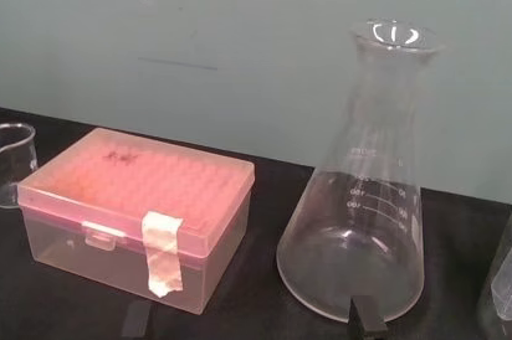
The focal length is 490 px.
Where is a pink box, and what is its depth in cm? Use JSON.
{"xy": [136, 214], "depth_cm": 25.9}
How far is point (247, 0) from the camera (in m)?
0.62
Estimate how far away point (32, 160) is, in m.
0.34
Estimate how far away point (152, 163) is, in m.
0.31
